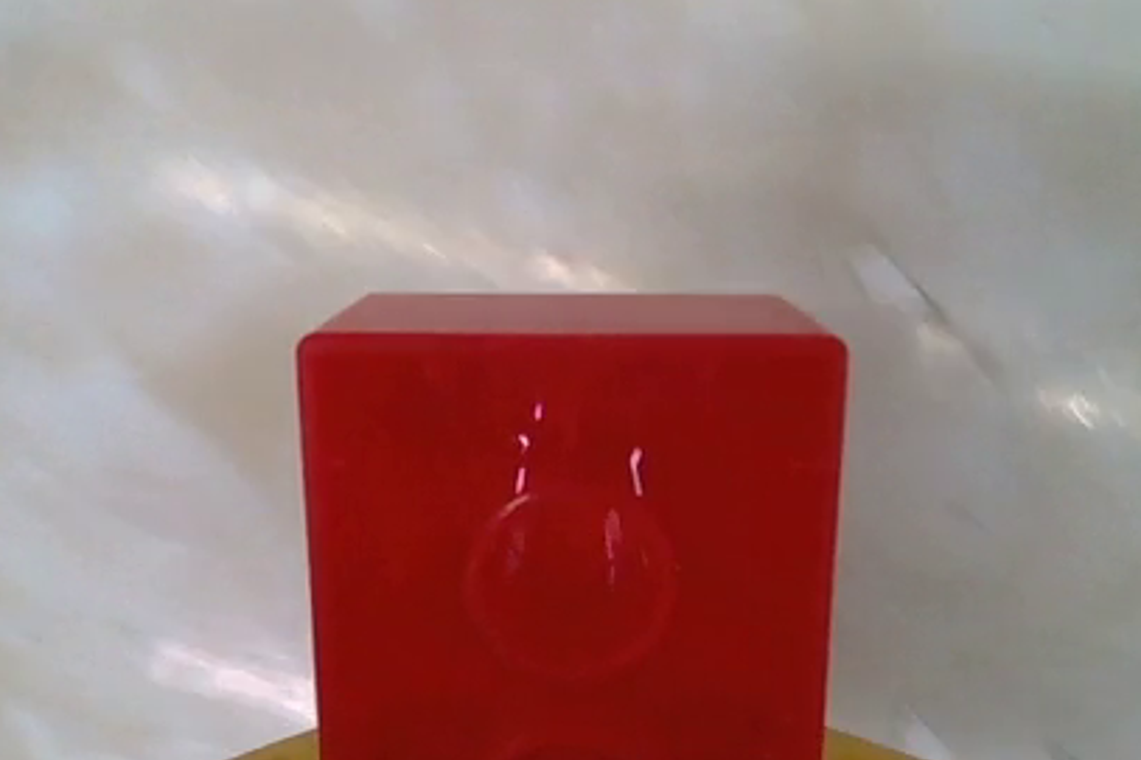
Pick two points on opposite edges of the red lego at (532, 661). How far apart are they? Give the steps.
True span ~ 3.0 cm
Edges: (318, 661), (825, 661)
Span in the image = 825 - 318 = 507 px
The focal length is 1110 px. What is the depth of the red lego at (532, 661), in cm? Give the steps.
Depth = focal length * true span / span in the image = 1110 * 3.0 / 507 = 6.6 cm
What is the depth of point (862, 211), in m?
0.126
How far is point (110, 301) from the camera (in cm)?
14.6
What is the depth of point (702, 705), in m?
0.065
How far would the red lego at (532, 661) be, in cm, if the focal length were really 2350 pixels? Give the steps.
Depth = focal length * true span / span in the image = 2350 * 3.0 / 507 = 13.9 cm
